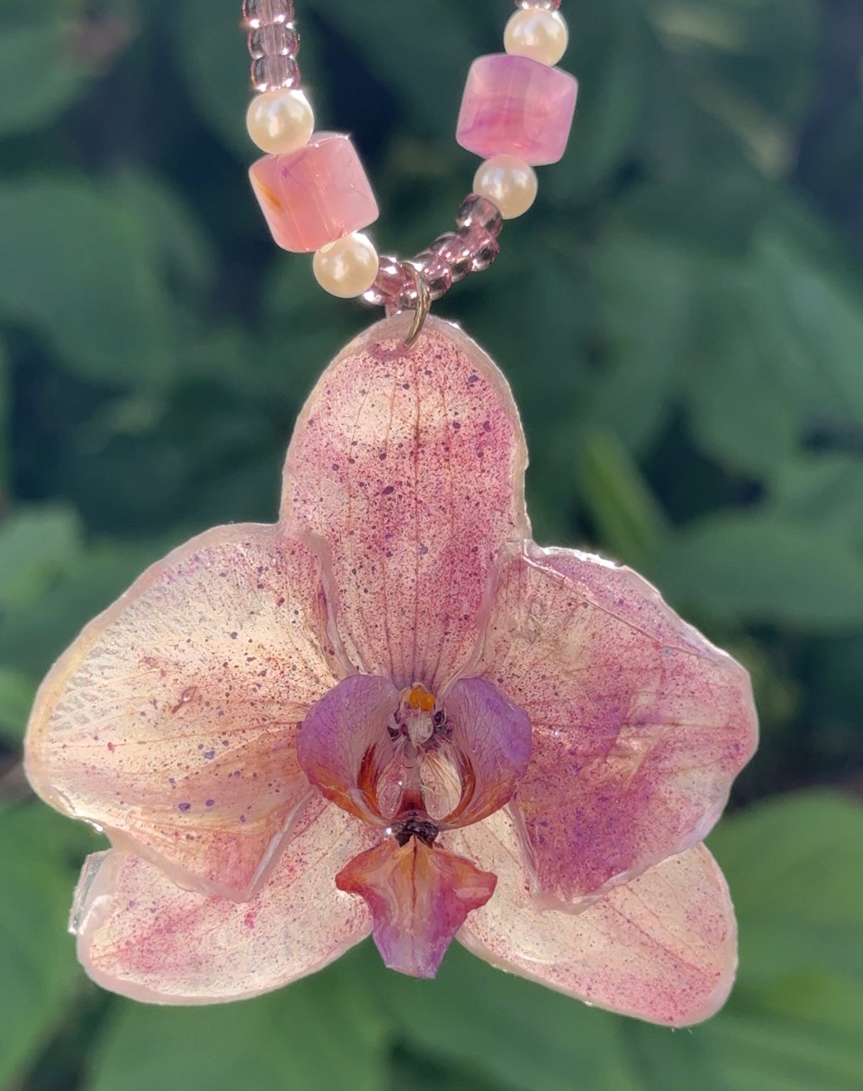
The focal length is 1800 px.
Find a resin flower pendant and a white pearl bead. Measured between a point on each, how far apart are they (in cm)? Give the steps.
Resin flower pendant: at (397, 725), depth ≈ 12.9 cm
White pearl bead: at (537, 35), depth ≈ 13.7 cm
Gap across the image ≈ 5.3 cm
Depth gap = 13.7 - 12.9 = 0.8 cm
Total distance = √(gap across the image² + depth gap²) = √(5.3² + 0.8²) = 5.4 cm
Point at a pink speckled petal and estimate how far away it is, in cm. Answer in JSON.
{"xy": [407, 494], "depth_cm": 12.9}
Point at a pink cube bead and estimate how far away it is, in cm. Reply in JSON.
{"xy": [314, 193], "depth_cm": 12.9}
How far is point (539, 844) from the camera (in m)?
0.131
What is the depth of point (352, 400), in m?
0.128
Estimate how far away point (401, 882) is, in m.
0.126
